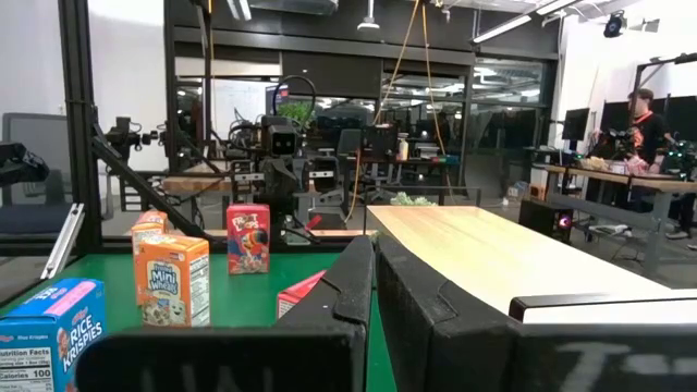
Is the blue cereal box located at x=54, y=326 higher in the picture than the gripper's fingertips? No.
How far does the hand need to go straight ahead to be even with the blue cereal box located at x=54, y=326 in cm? 11.4cm.
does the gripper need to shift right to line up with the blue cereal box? No.
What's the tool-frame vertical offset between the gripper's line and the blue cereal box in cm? Down 12.7cm.
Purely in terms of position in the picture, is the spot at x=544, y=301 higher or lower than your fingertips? Lower.
